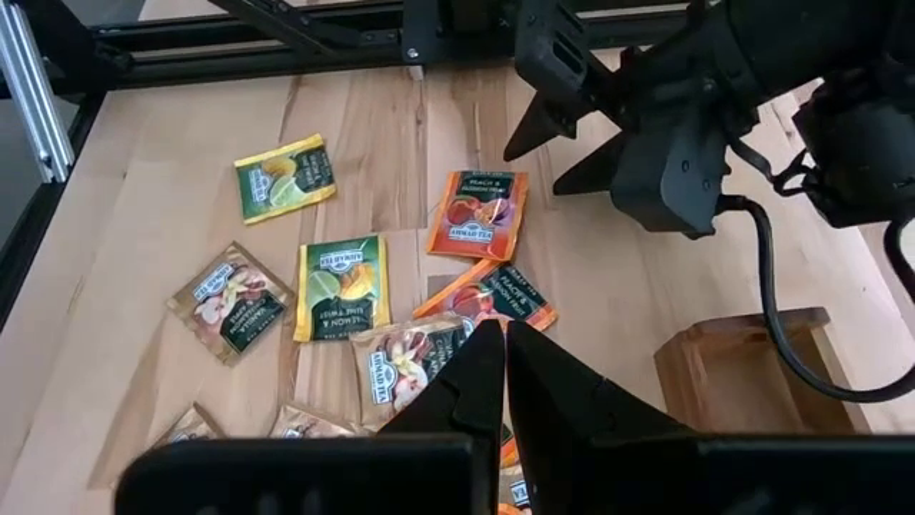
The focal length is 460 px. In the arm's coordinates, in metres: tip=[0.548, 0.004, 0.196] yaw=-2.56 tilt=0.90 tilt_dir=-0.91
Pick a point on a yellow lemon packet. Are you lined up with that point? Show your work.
Yellow lemon packet: pixel (345, 308)
Where the gripper would land if lowered straight down: (516, 454)
Gap right in the image ≈ -0.114 m
Gap up in the image ≈ 0.096 m
Image right, in the arm's axes = (cos(yaw), sin(yaw)) = (cos(-2.56), sin(-2.56)) = (-0.836, -0.549)
Image up, in the arm's axes = (-sin(yaw), cos(yaw)) = (0.549, -0.836)
Move = gap right * image right + gap up * image up = -0.114 * (-0.836, -0.549) + 0.096 * (0.549, -0.836) = (0.148, -0.018) m
Goal = tip + move = (0.548, 0.004) + (0.148, -0.018) = (0.696, -0.014) m
Distance to move = sqrt(0.148^2 + (-0.018)^2) = 0.149 m
Lined up (within 0.02 m)? 0.149 >= 0.02, so no
